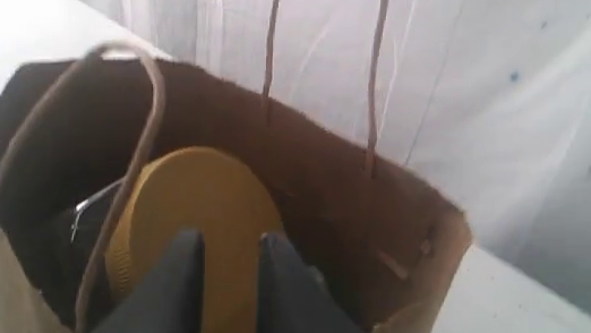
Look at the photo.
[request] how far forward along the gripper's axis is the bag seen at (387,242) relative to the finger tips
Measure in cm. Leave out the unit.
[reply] 16.4
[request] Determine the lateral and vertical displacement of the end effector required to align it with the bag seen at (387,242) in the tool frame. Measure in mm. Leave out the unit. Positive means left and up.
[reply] (-88, -98)
